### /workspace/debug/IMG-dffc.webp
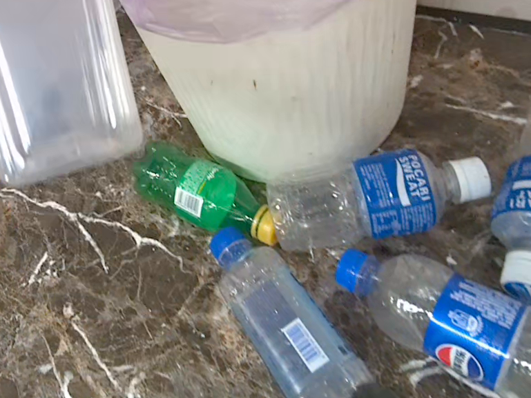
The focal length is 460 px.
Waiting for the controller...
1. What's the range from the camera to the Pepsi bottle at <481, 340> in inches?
13.7 inches
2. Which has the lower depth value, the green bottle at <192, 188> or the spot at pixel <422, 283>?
the spot at pixel <422, 283>
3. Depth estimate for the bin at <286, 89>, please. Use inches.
14.5 inches
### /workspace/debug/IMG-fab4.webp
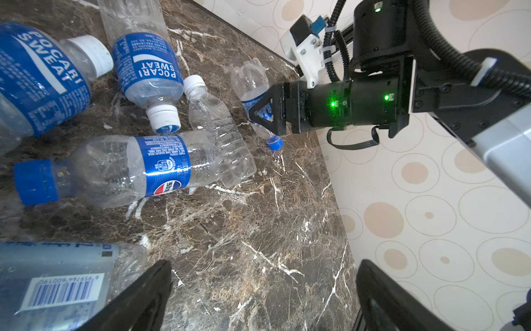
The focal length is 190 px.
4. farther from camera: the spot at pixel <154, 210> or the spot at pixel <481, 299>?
the spot at pixel <481, 299>
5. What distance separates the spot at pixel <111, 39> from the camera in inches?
7.6 inches
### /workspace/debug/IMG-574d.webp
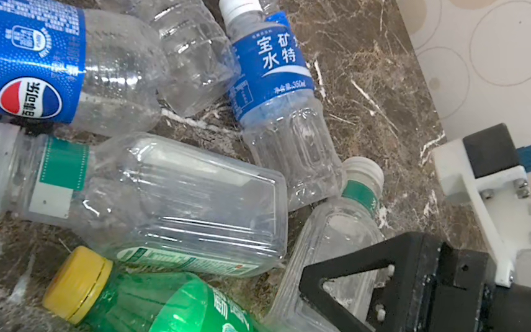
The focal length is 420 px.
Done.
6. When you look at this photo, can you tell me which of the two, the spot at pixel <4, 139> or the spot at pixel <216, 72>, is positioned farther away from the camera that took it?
the spot at pixel <216, 72>
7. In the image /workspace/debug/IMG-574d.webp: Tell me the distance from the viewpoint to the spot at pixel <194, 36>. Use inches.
10.3 inches
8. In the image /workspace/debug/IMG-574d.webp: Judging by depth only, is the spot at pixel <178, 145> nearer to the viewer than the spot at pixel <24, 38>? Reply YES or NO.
NO
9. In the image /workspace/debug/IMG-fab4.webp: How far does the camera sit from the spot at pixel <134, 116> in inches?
8.7 inches
